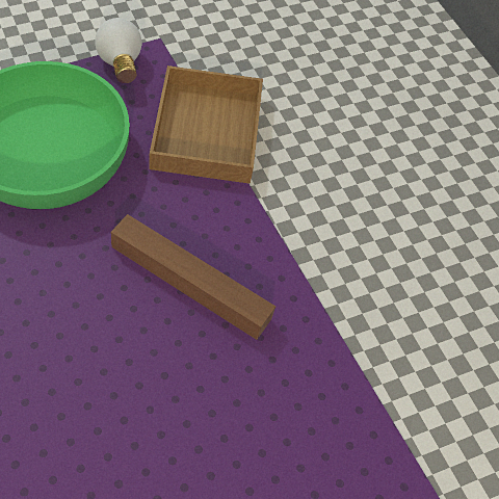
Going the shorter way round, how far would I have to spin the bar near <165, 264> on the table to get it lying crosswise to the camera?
32 degrees.
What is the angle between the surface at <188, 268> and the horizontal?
0 degrees.
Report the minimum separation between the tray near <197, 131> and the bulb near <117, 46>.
0.019 m.
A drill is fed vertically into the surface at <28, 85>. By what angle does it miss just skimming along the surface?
21 degrees.
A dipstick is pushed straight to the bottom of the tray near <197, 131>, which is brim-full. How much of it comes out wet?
0.014 m.
